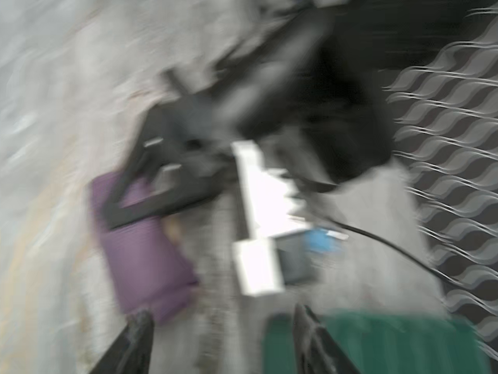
Splitting the photo down the middle, which half would be wrong to throw away if the part of the purple fabric at 155,278 is needed, right or left? Answer: left
Hooking the purple fabric at 155,278 and towing it rightward across the picture would take it which way, away from the centre or toward the centre? Answer: toward the centre
